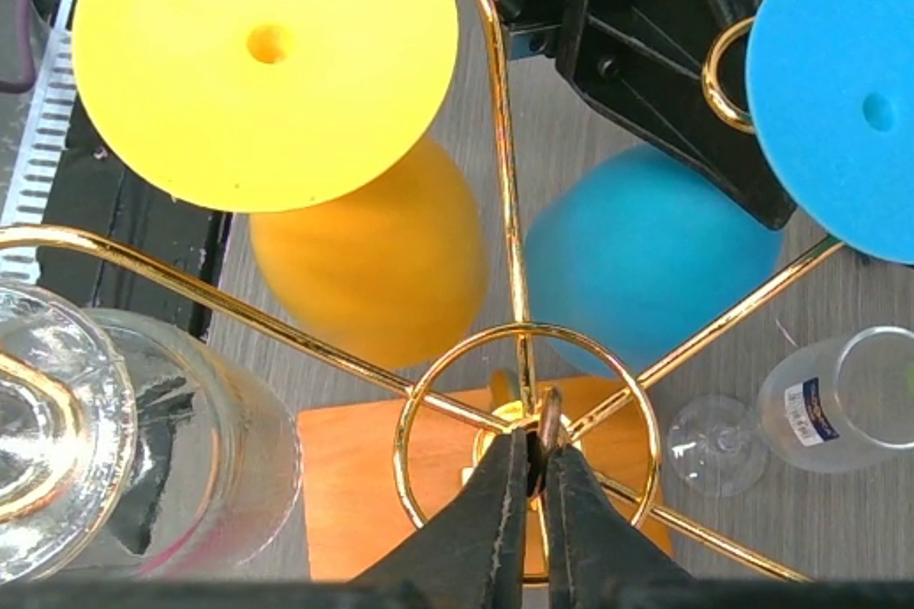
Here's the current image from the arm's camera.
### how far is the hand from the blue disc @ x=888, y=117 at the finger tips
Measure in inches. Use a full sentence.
The gap from the gripper tips to the blue disc @ x=888, y=117 is around 4.5 inches.

